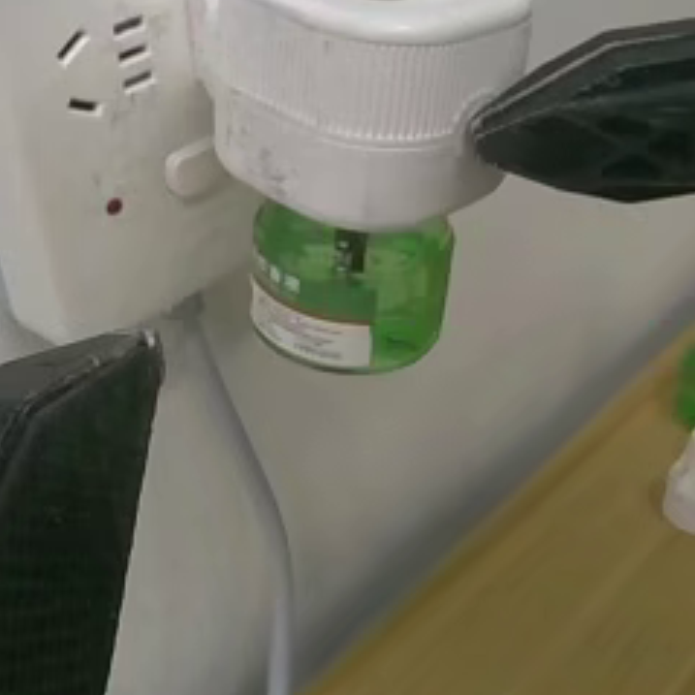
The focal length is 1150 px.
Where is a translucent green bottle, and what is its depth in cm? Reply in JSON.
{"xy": [350, 300], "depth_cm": 21.5}
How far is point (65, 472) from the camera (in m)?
0.079
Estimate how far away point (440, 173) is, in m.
0.199
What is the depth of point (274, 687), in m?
0.323
